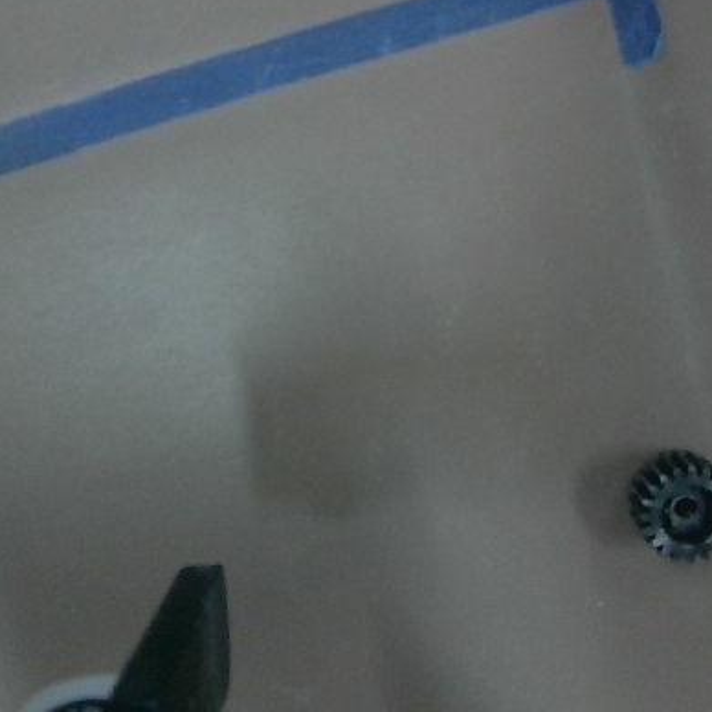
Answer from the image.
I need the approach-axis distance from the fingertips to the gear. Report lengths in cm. Approx. 2.9 centimetres.
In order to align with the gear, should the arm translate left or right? Right.
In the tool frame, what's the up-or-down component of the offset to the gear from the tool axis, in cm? 0.4 centimetres up.
